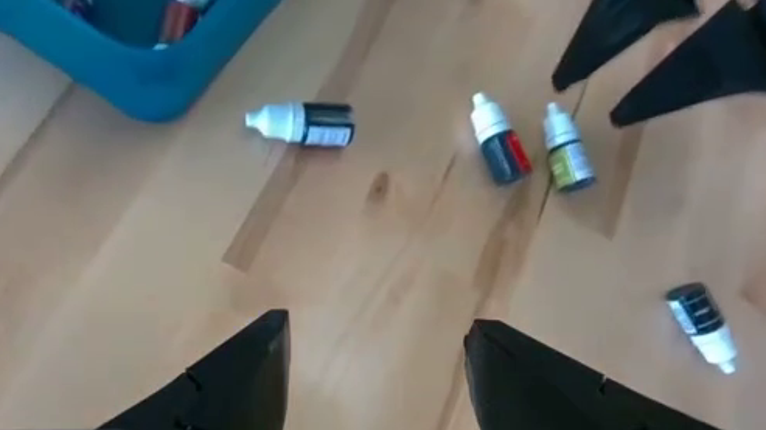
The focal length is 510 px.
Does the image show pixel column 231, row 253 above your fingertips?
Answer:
yes
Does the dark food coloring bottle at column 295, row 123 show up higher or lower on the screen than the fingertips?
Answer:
higher
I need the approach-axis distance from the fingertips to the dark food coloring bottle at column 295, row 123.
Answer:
13.1cm
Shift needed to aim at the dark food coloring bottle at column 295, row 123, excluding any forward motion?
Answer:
2.9cm left, then 3.1cm up
